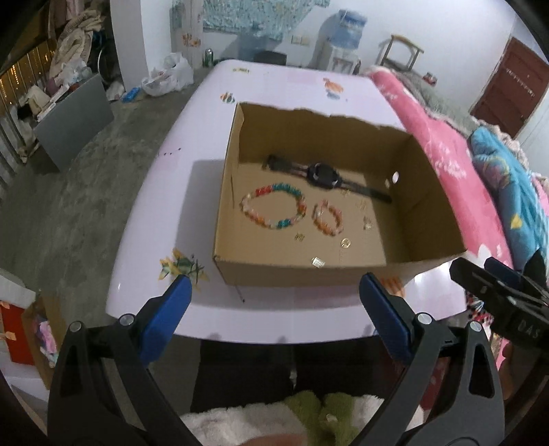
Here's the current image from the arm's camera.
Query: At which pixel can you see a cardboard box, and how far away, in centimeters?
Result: [299, 271], 17.6 centimeters
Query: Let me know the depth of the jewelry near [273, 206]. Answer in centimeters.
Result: Approx. 30.7 centimeters
